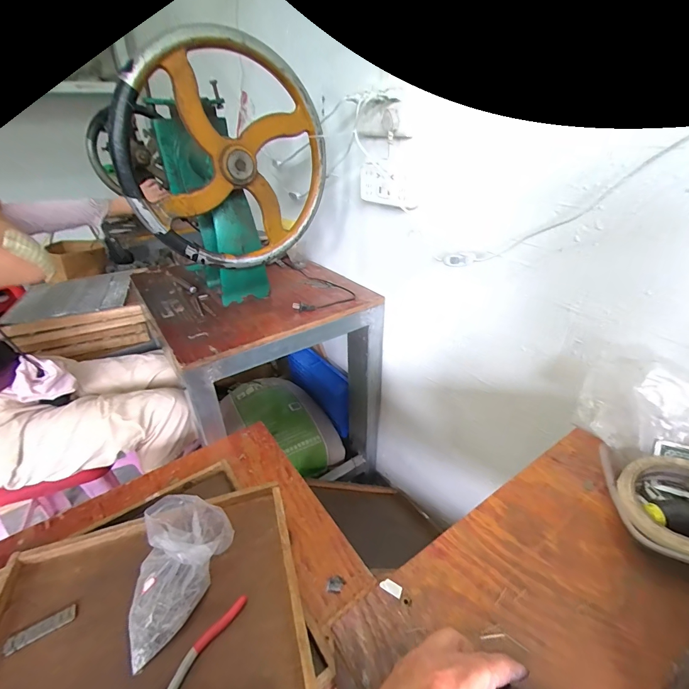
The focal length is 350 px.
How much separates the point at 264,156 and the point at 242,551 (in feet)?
3.429

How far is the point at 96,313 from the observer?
3.628 feet

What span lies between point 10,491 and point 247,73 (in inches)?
51.65

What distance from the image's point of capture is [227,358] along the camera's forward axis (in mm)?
711

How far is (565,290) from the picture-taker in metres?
0.543

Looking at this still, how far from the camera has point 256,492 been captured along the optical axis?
0.617 m

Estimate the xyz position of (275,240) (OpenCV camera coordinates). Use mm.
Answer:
(-153, -230, 779)

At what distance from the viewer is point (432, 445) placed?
100.0 cm

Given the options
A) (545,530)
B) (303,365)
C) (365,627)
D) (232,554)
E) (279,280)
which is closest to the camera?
(365,627)

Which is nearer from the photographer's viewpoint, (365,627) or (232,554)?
(365,627)

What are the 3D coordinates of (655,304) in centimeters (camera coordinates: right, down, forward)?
(40.2, -5.2, 45.6)

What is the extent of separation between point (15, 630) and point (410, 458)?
2.996ft

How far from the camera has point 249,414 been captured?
1158 millimetres

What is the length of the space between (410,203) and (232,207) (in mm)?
384

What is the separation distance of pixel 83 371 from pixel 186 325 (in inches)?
15.08

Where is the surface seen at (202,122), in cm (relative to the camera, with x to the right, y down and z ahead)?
(-25.1, -39.3, 62.4)

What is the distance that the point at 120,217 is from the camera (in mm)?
1709

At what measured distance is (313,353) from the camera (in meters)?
1.279

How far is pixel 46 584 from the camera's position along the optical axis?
521 millimetres

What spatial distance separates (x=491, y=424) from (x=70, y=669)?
2.564ft

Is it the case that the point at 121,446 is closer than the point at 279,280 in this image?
Yes

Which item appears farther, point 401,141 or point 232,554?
point 401,141

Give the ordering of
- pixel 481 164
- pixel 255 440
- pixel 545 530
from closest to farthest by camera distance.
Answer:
pixel 545 530 → pixel 481 164 → pixel 255 440
